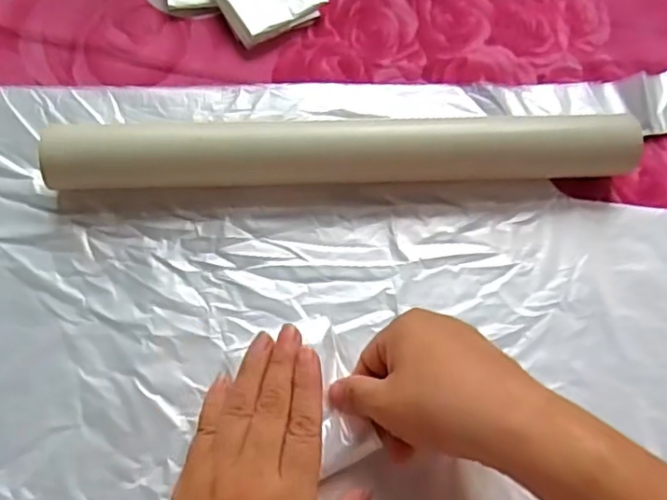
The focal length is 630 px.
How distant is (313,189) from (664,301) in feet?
0.725

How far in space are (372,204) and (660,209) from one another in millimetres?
182

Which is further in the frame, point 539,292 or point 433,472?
point 539,292

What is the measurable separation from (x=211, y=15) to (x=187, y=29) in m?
0.019

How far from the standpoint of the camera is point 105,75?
1.353 feet

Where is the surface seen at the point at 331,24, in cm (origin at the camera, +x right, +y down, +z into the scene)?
(-0.1, -15.9, 43.8)

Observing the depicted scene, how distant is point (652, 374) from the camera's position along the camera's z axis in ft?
1.251

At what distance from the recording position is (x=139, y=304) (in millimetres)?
368

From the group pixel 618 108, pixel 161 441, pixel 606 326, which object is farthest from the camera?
pixel 618 108

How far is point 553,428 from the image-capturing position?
0.267 metres

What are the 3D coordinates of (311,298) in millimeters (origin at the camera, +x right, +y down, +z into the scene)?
(-14, 28, 380)

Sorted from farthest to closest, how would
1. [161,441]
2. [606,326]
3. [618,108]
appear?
1. [618,108]
2. [606,326]
3. [161,441]

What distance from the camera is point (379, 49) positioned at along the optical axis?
1.429 feet

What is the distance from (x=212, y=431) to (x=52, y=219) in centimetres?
17.0

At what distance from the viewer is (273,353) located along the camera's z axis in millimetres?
332

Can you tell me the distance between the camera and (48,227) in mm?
378

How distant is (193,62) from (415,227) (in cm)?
18.8

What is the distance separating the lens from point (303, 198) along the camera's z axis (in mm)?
397

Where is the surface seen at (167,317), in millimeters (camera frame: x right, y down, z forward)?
(-98, 40, 367)

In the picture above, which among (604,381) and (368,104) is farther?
(368,104)

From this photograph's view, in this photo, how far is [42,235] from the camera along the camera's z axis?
0.375 m

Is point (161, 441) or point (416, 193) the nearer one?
point (161, 441)

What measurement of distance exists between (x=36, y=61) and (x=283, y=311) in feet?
0.782
